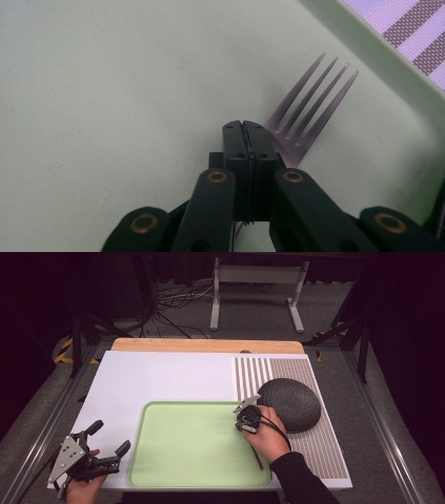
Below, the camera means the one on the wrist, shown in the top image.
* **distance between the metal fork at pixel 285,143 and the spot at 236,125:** 2 centimetres.
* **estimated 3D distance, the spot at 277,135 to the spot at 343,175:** 4 centimetres.
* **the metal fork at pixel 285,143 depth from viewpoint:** 10 centimetres.
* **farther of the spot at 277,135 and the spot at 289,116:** The spot at 289,116.
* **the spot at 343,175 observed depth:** 11 centimetres.
